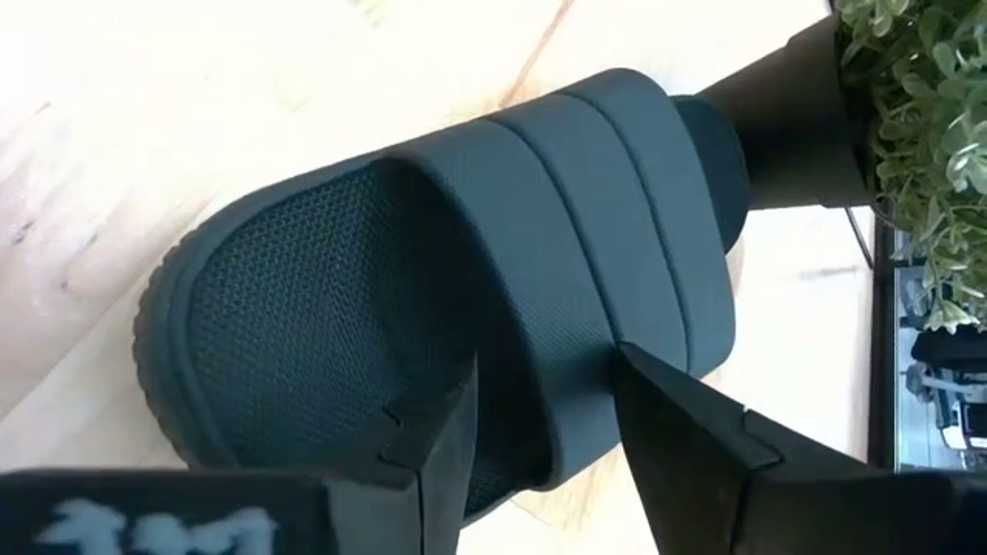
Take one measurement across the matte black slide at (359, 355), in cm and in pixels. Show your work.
True size ~ 13.2 cm
Edge pixels: (161, 423), (719, 234)
Size in the image = sqrt((719 - 161)**2 + (423 - 234)**2) = 589 px
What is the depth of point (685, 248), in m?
0.126
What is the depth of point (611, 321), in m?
0.111
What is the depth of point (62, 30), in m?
0.093
